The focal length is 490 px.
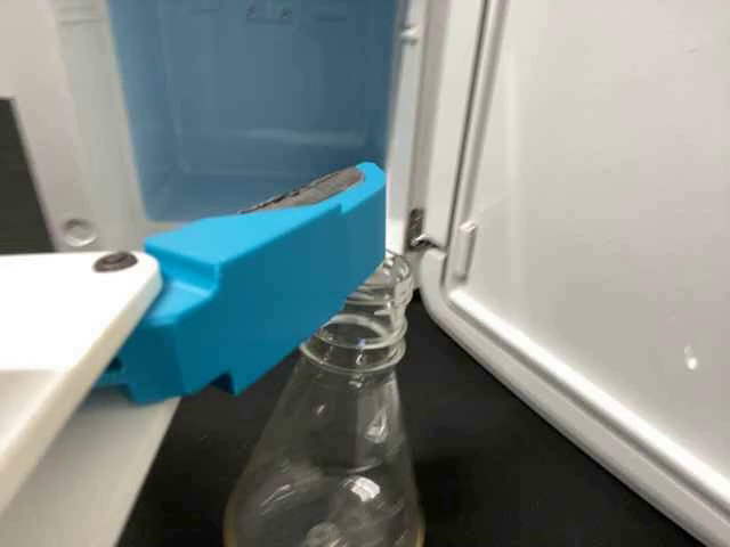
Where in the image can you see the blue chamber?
(251, 103)

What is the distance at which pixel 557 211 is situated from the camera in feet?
0.76

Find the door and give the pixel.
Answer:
[592, 227]
